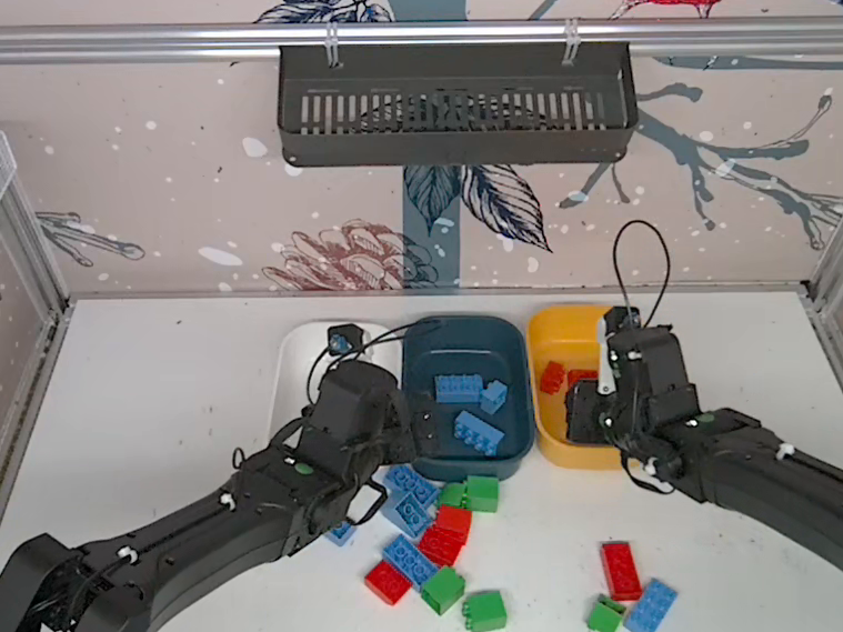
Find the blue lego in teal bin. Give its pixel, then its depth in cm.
(453, 385), 109.8 cm
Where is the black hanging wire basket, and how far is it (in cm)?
(352, 103), 95.6 cm
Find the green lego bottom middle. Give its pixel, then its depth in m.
(445, 587), 0.906 m
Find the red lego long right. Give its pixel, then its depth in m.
(624, 583), 0.914 m
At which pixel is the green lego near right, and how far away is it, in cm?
(604, 615), 88.2 cm
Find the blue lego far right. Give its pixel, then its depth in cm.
(645, 617), 89.5 cm
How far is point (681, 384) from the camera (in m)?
0.732
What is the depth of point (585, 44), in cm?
91.3
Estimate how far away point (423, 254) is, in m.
1.232
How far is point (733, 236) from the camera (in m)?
1.209
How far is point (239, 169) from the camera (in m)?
1.114
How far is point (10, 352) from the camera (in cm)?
118.5
